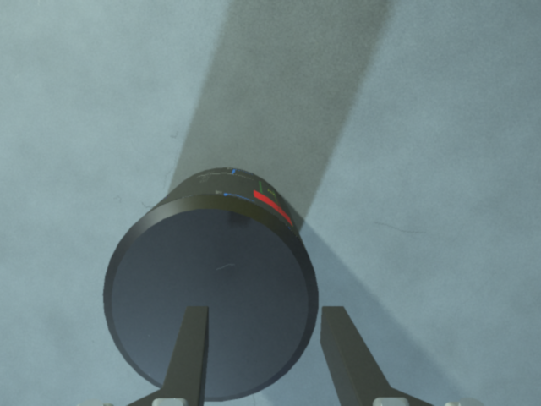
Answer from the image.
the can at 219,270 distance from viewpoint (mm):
170
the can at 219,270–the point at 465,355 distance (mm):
189
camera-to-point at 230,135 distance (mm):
272
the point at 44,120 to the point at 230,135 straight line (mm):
99
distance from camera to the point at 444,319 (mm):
292
